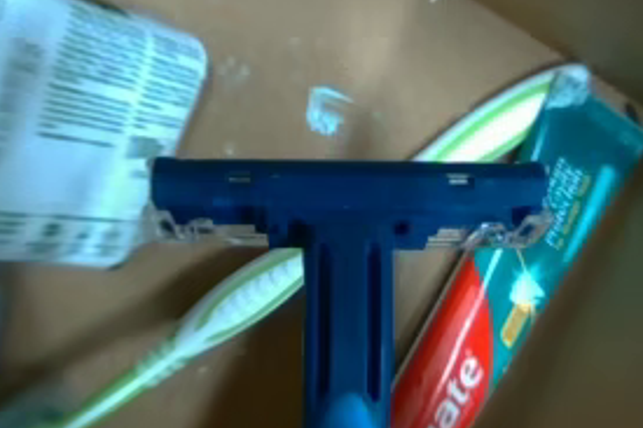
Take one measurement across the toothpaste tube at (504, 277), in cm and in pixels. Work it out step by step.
Physical size ~ 2.4 cm
Opposite edges: (465, 257), (546, 300)
Size in the image = sqrt((546 - 465)**2 + (300 - 257)**2) = 92 px
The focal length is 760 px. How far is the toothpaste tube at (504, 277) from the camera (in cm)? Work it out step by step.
Distance from the camera = focal length * physical size / size in the image = 760 * 2.4 / 92 = 19.8 cm
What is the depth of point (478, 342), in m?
0.188
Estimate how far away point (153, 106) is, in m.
0.157
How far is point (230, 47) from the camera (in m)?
0.182
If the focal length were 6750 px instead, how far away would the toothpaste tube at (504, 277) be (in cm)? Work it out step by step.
Distance from the camera = focal length * physical size / size in the image = 6750 * 2.4 / 92 = 176.1 cm
